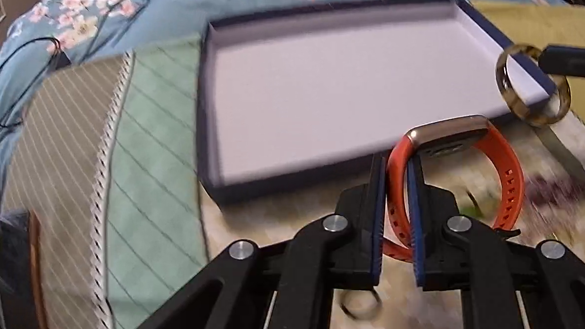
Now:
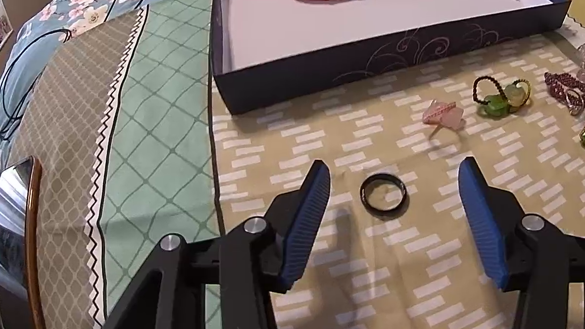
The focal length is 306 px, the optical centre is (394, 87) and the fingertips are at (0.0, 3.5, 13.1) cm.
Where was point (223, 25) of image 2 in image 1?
[209, 110]
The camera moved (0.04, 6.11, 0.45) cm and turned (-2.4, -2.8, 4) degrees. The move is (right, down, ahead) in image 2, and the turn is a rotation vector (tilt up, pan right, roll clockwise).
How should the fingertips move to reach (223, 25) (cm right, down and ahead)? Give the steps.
In image 1: (209, 110)
Lens distortion: too large to triangulate
Estimated depth ≈ 20.9 cm
Right of the camera ≈ -13.4 cm
Down from the camera ≈ -4.9 cm
Offset = (right, down, depth) − fingertips = (-13.4, -4.9, 20.9) − (0.0, 3.5, 13.1) = (-13.4, -8.4, 7.8) cm
Between the fingers? no
